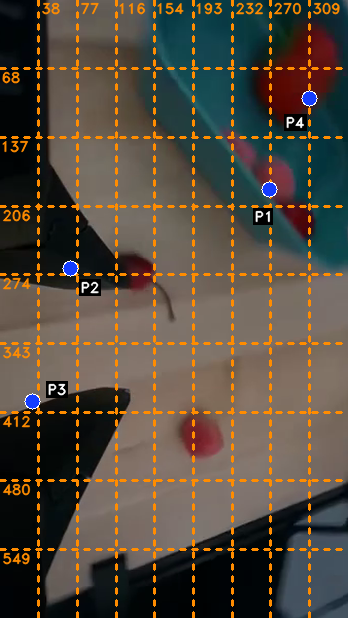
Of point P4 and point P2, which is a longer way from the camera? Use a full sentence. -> Out of point P4 and point P2, the one further from the camera is point P4.
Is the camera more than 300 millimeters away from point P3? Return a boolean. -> false
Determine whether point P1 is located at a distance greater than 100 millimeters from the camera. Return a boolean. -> true
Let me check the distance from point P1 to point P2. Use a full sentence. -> A string stretched from point P1 to point P2 would measure 154 millimeters.
